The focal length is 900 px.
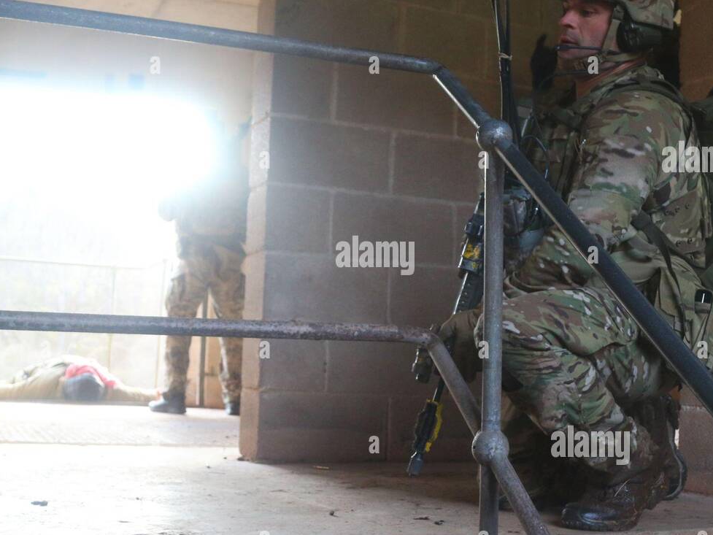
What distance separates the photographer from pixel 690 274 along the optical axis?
2102 mm

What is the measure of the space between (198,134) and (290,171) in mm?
3841

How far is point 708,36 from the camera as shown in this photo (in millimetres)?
2828

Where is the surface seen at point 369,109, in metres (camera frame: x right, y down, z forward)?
(0.05, -0.59, 3.42)

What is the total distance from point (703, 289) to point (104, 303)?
9.52 metres

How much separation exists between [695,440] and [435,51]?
1.76m

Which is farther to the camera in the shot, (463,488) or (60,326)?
(463,488)

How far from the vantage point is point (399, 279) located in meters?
3.43

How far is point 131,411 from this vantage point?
5834mm

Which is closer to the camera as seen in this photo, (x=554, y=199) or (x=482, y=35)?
(x=554, y=199)

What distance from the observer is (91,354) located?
34.1ft

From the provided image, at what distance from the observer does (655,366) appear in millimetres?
2141

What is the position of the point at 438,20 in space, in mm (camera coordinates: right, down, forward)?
(325, -973, 3564)

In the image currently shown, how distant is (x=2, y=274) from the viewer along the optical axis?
1034cm

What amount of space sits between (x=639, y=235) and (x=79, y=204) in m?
11.5

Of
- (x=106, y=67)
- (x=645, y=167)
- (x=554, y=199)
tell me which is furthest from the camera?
(x=106, y=67)

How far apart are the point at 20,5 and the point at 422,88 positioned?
227 centimetres

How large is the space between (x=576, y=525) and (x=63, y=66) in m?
6.37

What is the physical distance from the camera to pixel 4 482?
246 cm

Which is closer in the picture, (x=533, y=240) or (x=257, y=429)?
(x=533, y=240)

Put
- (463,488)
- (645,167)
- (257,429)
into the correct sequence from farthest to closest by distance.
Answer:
1. (257,429)
2. (463,488)
3. (645,167)

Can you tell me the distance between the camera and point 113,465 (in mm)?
2947

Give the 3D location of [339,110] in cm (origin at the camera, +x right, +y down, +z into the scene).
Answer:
(-6, -58, 337)
